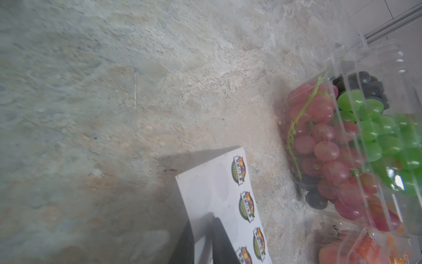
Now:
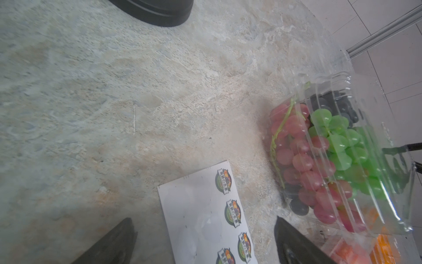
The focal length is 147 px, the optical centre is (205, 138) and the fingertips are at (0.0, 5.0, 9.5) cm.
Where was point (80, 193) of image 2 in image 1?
[68, 175]
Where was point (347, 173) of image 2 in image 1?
[376, 165]
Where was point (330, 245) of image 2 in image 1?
[348, 242]
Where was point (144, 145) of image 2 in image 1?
[147, 122]
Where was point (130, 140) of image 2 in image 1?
[131, 115]
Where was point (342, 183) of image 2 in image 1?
[370, 176]
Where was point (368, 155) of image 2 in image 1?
[401, 145]
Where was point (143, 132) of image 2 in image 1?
[146, 107]
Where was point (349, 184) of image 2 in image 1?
[377, 177]
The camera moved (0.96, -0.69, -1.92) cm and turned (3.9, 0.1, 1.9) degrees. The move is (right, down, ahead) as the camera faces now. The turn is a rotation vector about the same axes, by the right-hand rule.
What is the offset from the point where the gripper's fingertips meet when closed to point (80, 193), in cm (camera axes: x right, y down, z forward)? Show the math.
Same point in image 1: (68, 175)
Lens distortion: small
Corrected for the turn = (68, 175) rotated by (-3.9, -0.1, -1.9) degrees = (66, 191)
Disparity in x = 66 - 80 = -14 px
Pixels from centre = 66 - 205 = -139 px
Depth = (focal length * move right - pixels from centre * move ahead) / disparity = (147 * 0.96 - (-139) * (-1.92)) / (-14) = (141.12 - 266.88) / (-14) = -125.76 / (-14) = 9.0 cm
Right of the camera ≈ -7.6 cm
Down from the camera ≈ 3.1 cm
Offset = (right, down, depth) - fingertips = (-7.6, 3.1, 9.0) - (0.0, 5.0, 9.5) = (-7.6, -1.9, -0.5) cm
Is that point where the fingertips would close? no
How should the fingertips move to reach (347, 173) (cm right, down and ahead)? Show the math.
Same point in image 1: (376, 165)
Lens distortion: small
Corrected for the turn = (376, 165) rotated by (-3.9, -0.1, -1.9) degrees = (379, 170)
Disparity in x = 379 - 347 = 32 px
Pixels from centre = 379 - 205 = 174 px
Depth = (focal length * move right - pixels from centre * move ahead) / disparity = (147 * 0.96 - 174 * (-1.92)) / 32 = (141.12 - (-334.08)) / 32 = 475.2 / 32 = 14.8 cm
Right of the camera ≈ 14.4 cm
Down from the camera ≈ 3.3 cm
Offset = (right, down, depth) - fingertips = (14.4, 3.3, 14.8) - (0.0, 5.0, 9.5) = (14.4, -1.7, 5.3) cm
Is that point where the fingertips would close? no
